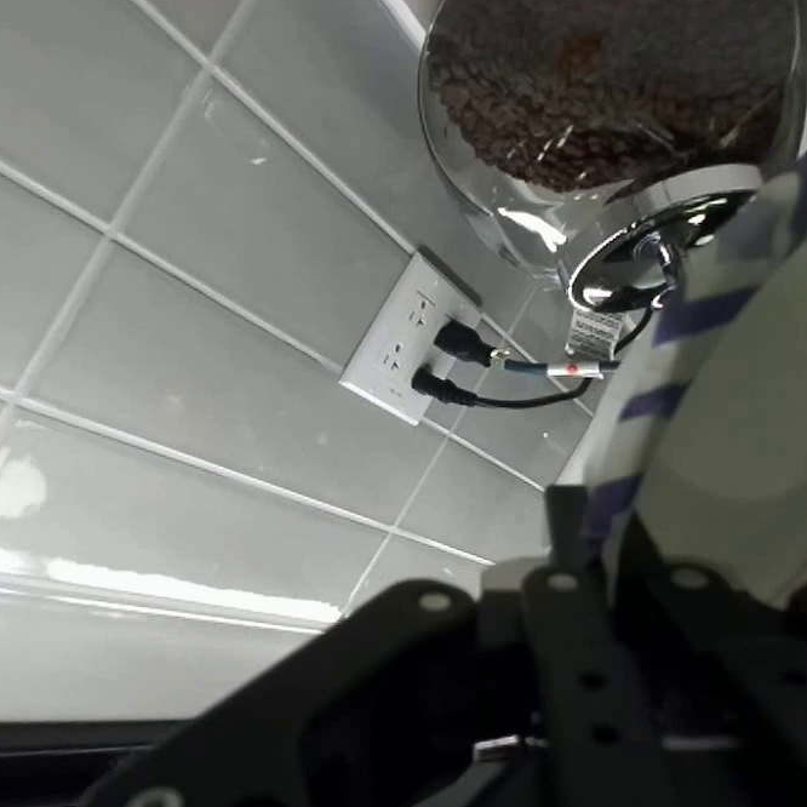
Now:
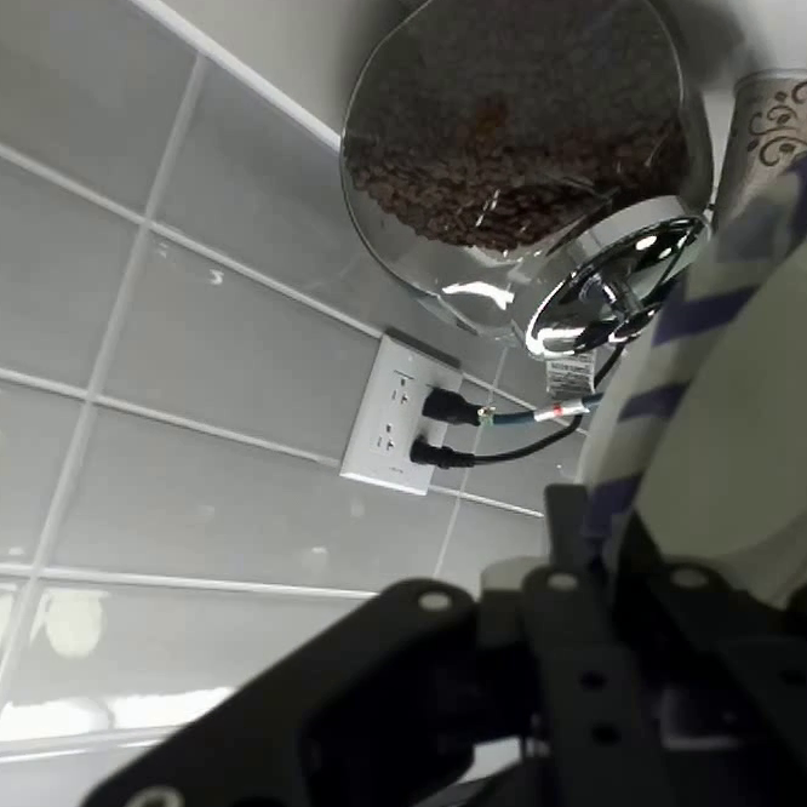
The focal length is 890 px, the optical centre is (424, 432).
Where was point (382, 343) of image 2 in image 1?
[412, 260]
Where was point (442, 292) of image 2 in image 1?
[497, 212]
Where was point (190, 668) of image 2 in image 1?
[150, 538]
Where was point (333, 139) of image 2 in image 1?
[417, 32]
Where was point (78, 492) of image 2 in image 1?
[74, 329]
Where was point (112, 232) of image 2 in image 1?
[171, 63]
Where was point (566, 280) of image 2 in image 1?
[624, 230]
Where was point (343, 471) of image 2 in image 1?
[343, 380]
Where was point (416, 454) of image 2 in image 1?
[417, 382]
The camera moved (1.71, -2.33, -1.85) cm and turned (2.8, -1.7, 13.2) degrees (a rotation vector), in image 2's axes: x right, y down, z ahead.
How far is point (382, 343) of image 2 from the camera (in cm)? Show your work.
Match in image 1: (412, 260)
Lens distortion: small
Corrected for the turn = (412, 260) rotated by (-2.8, 1.7, -13.2) degrees = (405, 309)
Parallax in y = 309 - 343 = -34 px
Pixels from centre = 309 - 432 = -123 px
Depth = (focal length * move down - pixels from centre * move ahead) / parallax = (890 * (-2.33) - (-123) * (-1.85)) / (-34) = (-2073.7 - 227.55) / (-34) = -2301.25 / (-34) = 67.7 cm
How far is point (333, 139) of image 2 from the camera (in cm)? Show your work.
Match in image 1: (417, 32)
Lens distortion: small
Corrected for the turn = (417, 32) rotated by (-2.8, 1.7, -13.2) degrees = (359, 92)
Parallax in y = 92 - 139 = -47 px
Pixels from centre = 92 - 432 = -340 px
Depth = (focal length * move down - pixels from centre * move ahead) / parallax = (890 * (-2.33) - (-340) * (-1.85)) / (-47) = (-2073.7 - 629) / (-47) = -2702.7 / (-47) = 57.5 cm
